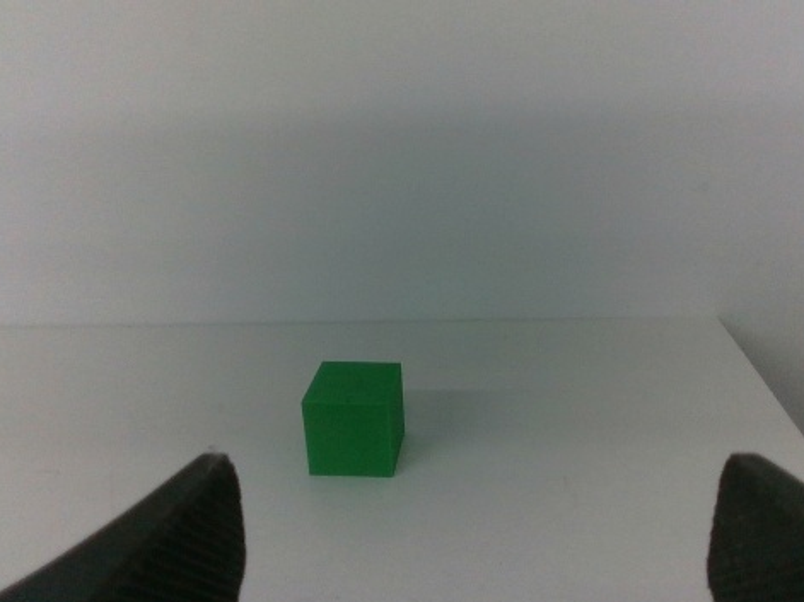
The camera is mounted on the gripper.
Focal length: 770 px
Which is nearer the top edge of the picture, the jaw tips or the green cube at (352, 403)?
the green cube at (352, 403)

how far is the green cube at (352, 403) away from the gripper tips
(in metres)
0.321

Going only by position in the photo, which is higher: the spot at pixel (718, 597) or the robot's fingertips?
the robot's fingertips

